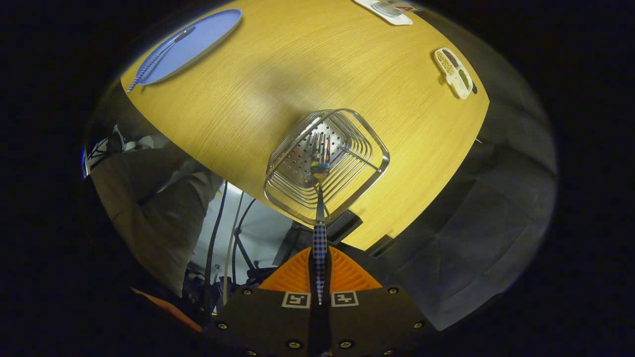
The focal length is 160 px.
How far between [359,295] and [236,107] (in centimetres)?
24.2

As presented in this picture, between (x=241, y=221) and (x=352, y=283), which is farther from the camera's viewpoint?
(x=241, y=221)

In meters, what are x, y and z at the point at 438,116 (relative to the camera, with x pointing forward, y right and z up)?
(0.234, 0.234, 0.157)

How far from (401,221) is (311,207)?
23.3 cm

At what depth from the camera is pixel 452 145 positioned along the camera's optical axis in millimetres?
276

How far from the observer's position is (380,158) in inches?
9.93

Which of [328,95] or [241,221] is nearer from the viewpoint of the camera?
[328,95]

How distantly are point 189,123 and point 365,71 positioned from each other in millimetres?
264

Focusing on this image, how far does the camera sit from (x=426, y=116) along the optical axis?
0.753 ft

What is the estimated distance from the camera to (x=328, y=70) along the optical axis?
166mm

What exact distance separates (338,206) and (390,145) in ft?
0.483

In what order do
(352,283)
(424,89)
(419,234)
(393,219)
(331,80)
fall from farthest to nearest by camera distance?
(419,234) → (393,219) → (424,89) → (331,80) → (352,283)

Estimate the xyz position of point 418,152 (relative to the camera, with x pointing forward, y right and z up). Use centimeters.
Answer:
(26.4, 18.4, 7.1)

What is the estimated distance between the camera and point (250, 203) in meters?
1.023

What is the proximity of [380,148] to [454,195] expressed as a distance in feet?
1.417

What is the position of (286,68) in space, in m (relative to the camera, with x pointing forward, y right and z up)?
(0.153, -0.044, 0.173)

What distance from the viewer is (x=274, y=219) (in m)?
1.130

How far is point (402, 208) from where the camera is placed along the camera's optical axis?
1.080ft

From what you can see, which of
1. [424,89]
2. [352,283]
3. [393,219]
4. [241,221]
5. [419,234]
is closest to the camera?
[352,283]

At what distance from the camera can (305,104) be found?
0.612 ft

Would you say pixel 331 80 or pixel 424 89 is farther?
pixel 424 89

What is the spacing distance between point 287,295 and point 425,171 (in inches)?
13.51

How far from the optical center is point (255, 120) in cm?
18.1
